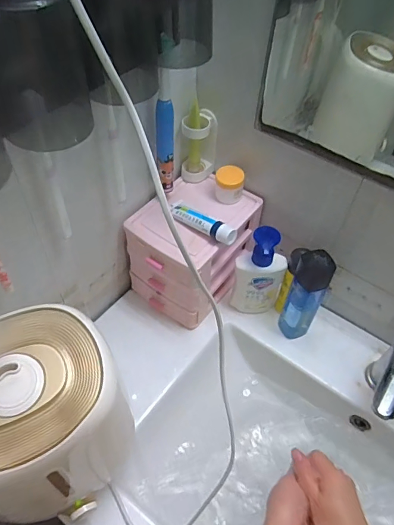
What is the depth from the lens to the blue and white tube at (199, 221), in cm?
55.4
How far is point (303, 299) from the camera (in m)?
0.555
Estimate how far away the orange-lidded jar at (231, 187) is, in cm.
58.4
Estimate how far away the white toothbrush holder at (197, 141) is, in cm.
59.2
